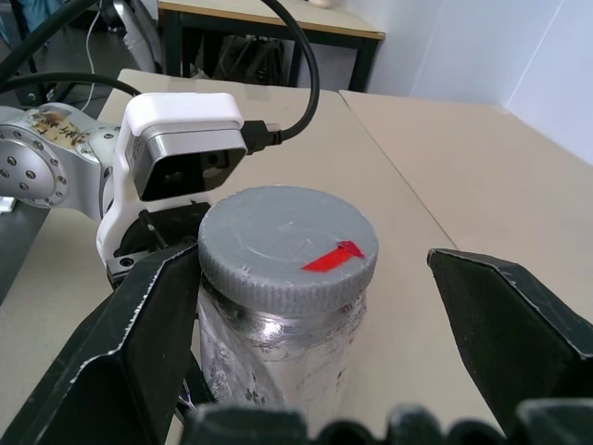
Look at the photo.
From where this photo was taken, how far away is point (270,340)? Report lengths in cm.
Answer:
approximately 8.9 centimetres
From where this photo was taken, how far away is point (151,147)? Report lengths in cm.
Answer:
approximately 13.2 centimetres
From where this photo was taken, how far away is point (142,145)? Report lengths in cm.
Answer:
approximately 13.5 centimetres
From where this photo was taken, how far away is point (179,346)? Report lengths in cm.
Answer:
approximately 8.1 centimetres
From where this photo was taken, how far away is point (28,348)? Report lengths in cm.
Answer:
approximately 21.1 centimetres
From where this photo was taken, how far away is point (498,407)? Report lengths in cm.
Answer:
approximately 7.3 centimetres
